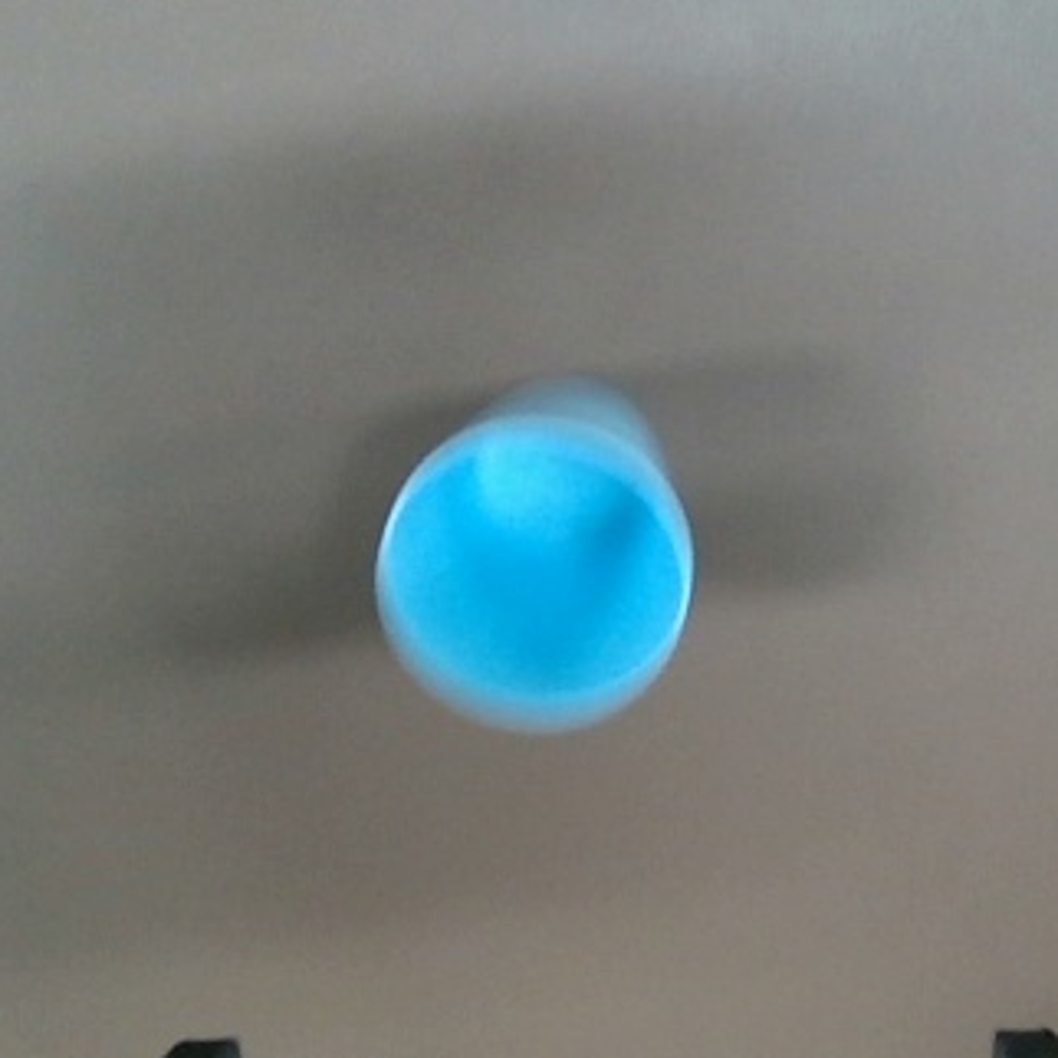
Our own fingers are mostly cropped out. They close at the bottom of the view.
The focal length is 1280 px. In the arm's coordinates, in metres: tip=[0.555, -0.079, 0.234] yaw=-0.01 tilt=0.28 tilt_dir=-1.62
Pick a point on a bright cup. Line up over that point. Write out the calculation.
Bright cup: pixel (537, 550)
Going straight down, the gripper lands at: (666, 524)
Error right in the image ≈ -0.040 m
Error up in the image ≈ -0.018 m
Image right, in the arm's axes = (cos(yaw), sin(yaw)) = (cos(-0.01), sin(-0.01)) = (1.000, -0.010)
Image up, in the arm's axes = (-sin(yaw), cos(yaw)) = (0.010, 1.000)
Move = error right × image right + error up × image up = -0.040 × (1.000, -0.010) + (-0.018) × (0.010, 1.000) = (-0.040, -0.018) m
New position = tip + move = (0.555, -0.079) + (-0.040, -0.018) = (0.515, -0.097) m
Length of the move = √((-0.040)² + (-0.018)²) = 0.044 m
Lined up before moving (within 0.02 m)? 0.044 ≥ 0.02, so no
